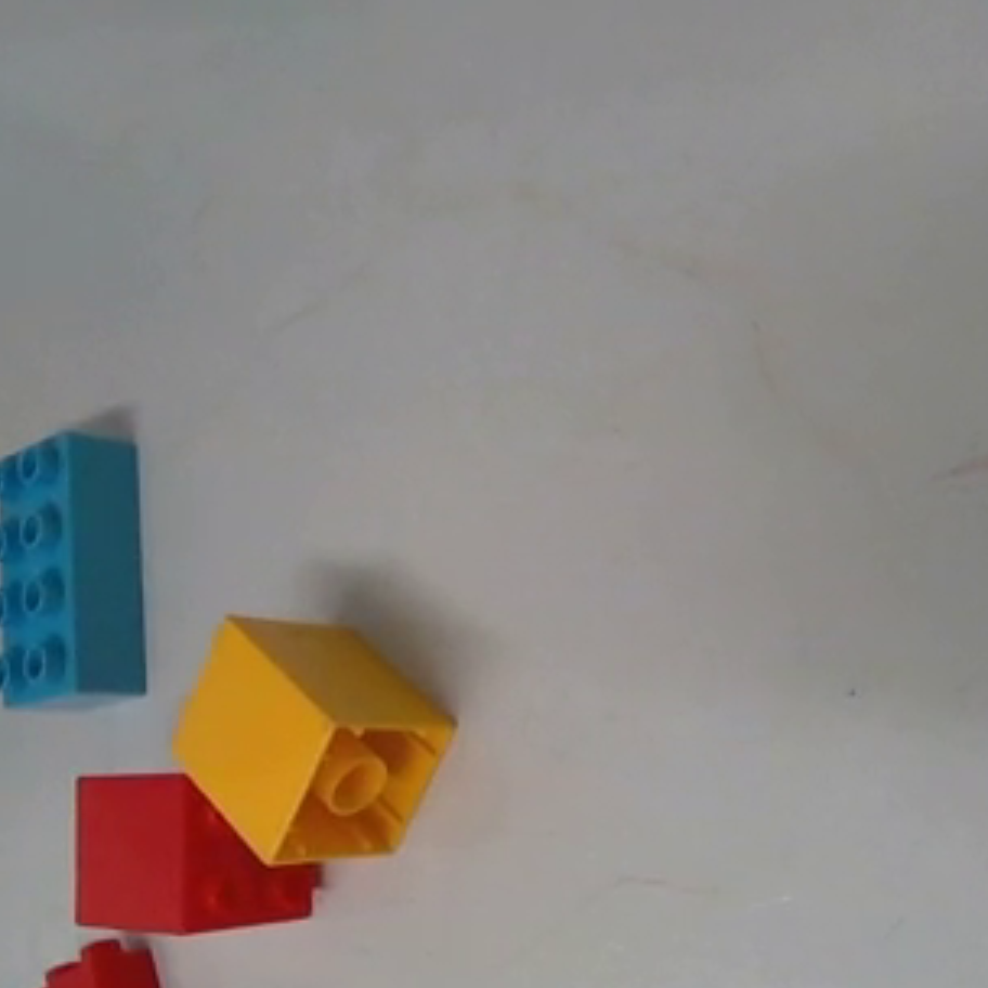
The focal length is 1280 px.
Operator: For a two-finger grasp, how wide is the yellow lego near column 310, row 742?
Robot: Around 0.048m across.
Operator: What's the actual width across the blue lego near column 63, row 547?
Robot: It measures about 0.036m.
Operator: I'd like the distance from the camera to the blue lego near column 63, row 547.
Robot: Close to 0.299m.
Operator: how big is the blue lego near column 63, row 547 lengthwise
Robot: Approximately 0.065m.
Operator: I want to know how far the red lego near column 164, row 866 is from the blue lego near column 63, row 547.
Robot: Looks like 0.095m.
